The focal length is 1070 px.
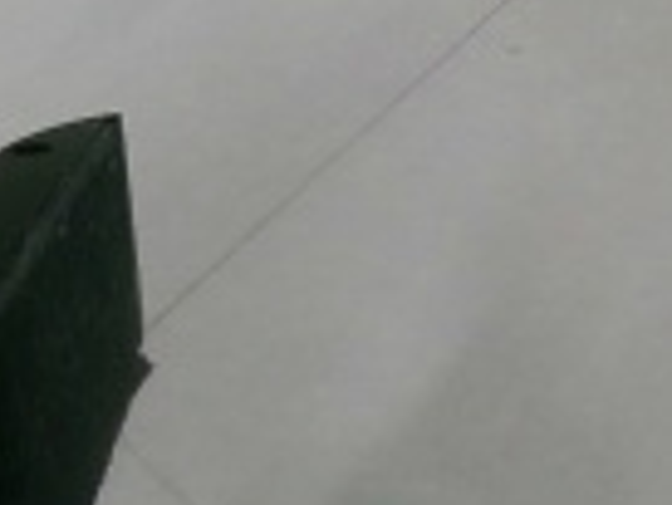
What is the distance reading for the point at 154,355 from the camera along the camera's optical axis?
0.167 meters

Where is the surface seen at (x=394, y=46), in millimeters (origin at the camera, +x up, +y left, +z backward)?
(37, -11, -192)

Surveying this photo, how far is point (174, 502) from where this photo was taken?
0.506 ft

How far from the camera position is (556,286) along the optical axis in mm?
164

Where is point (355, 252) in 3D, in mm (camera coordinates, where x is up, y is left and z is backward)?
(0, -3, -172)

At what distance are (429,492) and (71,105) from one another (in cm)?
9.6

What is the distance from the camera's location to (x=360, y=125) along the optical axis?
0.604 feet

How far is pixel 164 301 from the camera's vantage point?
0.562ft

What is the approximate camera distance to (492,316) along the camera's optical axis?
0.163m

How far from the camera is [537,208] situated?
0.562 feet

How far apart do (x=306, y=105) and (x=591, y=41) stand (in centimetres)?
5.1

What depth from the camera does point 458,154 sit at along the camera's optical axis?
178 mm

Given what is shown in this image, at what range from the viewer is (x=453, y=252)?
16.9cm

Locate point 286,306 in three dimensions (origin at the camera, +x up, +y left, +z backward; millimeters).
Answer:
(-9, 8, -168)
